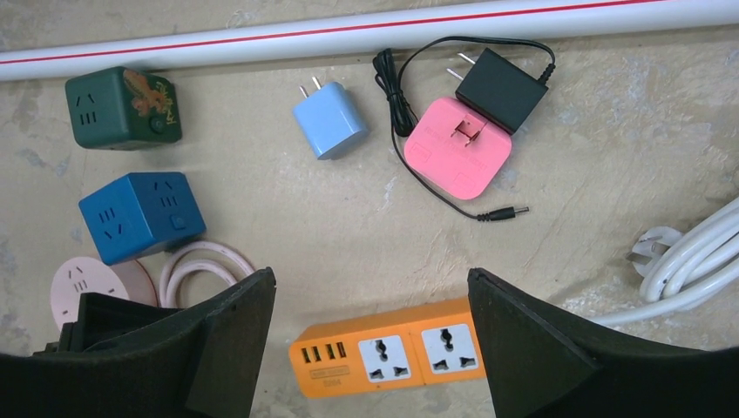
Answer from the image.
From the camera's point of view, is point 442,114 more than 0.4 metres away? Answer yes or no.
no
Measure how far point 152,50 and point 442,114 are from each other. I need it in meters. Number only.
0.242
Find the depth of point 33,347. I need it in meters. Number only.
0.424
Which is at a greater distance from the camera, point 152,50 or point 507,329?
point 152,50
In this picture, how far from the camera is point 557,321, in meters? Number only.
0.090
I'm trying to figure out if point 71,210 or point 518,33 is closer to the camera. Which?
point 518,33
